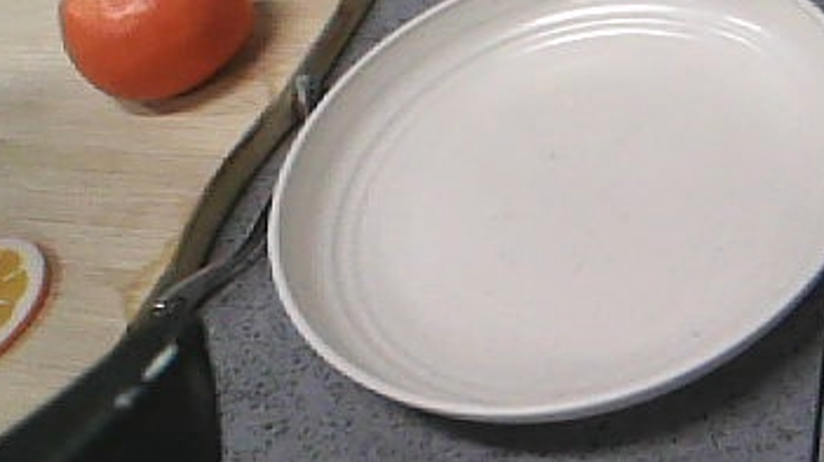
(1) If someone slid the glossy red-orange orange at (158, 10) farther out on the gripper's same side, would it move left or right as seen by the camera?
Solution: left
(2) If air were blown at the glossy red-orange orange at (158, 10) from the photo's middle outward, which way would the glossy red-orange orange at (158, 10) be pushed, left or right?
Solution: left
